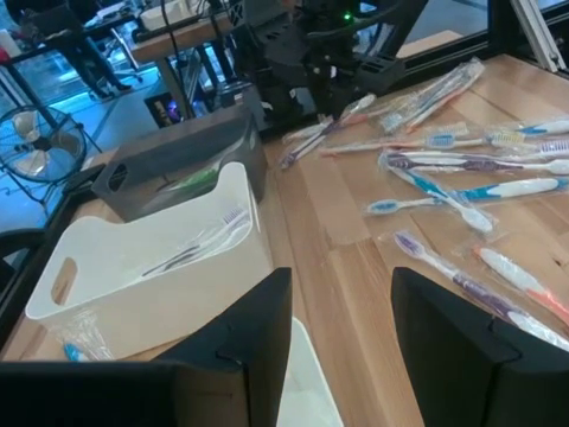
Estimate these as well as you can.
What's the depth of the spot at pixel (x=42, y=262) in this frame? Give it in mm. 526
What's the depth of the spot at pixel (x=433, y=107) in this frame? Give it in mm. 503
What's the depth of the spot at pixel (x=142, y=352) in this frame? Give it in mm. 351
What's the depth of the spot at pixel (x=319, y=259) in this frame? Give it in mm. 368
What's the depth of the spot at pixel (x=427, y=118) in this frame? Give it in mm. 501
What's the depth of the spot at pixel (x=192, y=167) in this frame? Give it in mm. 608
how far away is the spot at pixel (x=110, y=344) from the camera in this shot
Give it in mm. 336
